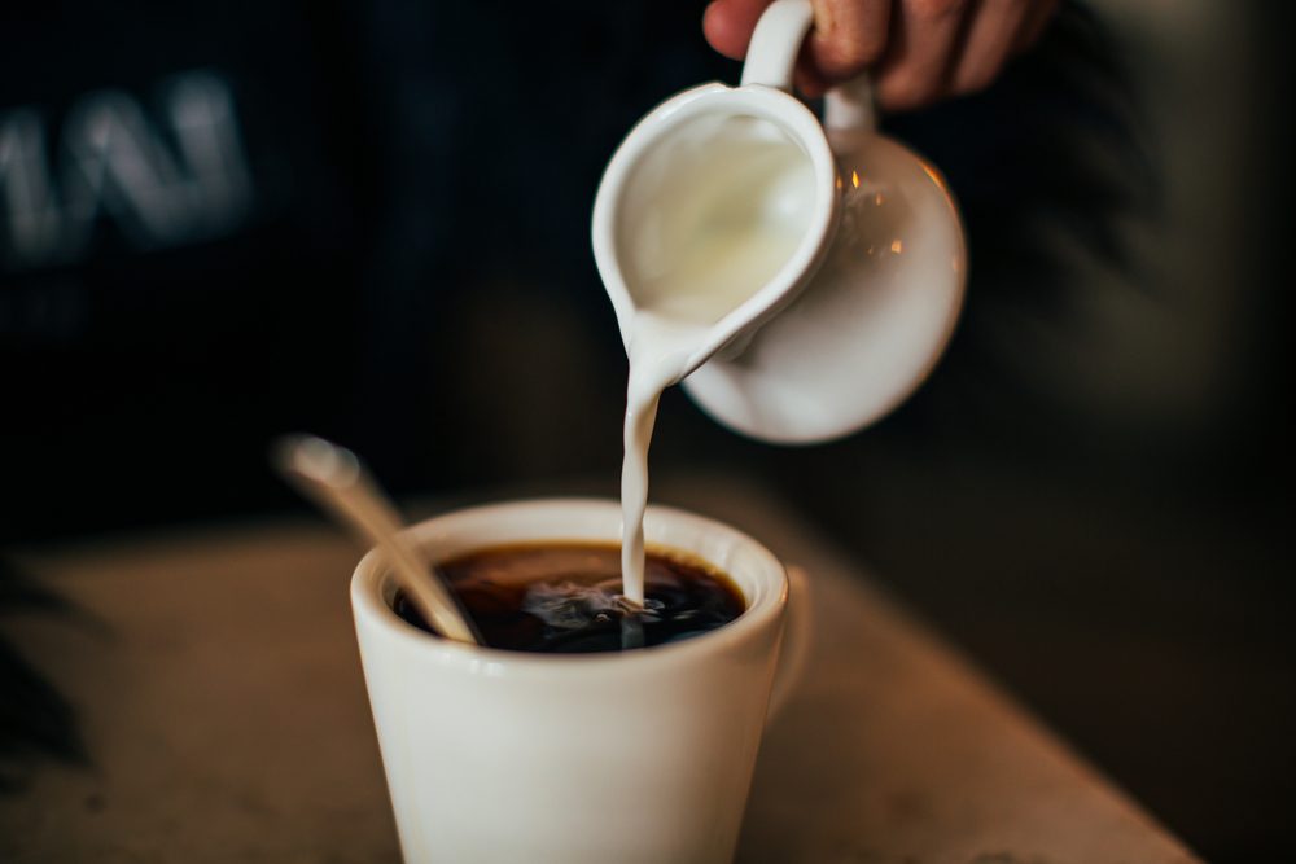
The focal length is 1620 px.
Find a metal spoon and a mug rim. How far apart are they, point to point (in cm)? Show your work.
Metal spoon: at (372, 523), depth: about 30.0 cm
Mug rim: at (537, 661), depth: about 29.0 cm
Gap across the image: about 3.9 cm
Depth gap = 30.0 - 29.0 = 1.0 cm
Total distance = sqrt(gap across the image^2 + depth gap^2) = sqrt(3.9^2 + 1.0^2) = 4.0 cm
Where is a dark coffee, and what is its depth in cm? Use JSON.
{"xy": [582, 597], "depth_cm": 34.5}
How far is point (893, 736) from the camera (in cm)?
40.8
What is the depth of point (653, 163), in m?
0.35
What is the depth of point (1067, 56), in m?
0.48
